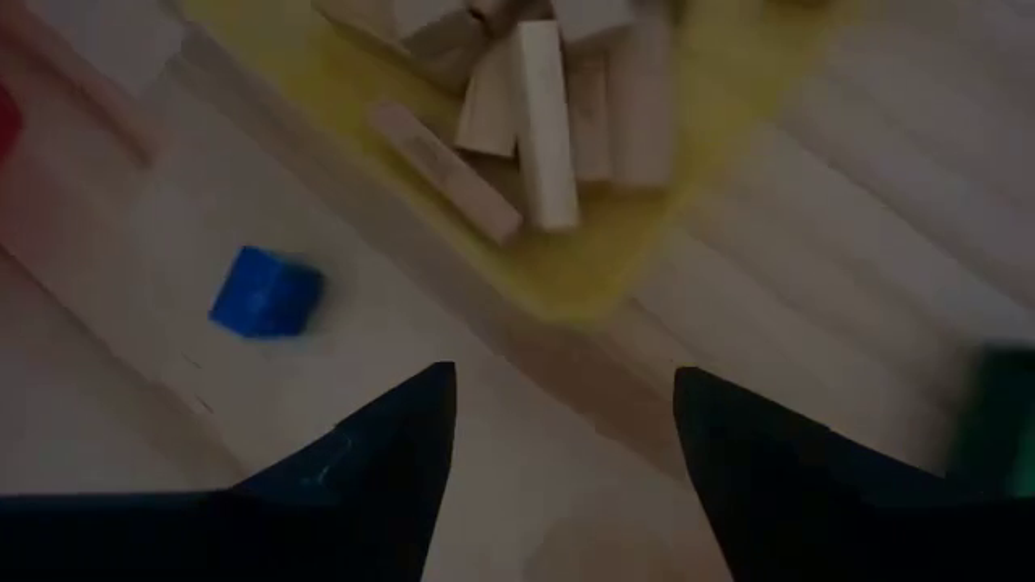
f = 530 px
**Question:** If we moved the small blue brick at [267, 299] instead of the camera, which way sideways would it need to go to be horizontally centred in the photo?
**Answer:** right

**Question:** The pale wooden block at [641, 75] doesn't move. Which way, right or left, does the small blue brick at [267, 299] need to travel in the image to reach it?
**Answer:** right

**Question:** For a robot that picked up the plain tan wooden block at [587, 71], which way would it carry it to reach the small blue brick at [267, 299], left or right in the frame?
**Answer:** left

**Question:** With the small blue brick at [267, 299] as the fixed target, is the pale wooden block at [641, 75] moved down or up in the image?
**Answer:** down

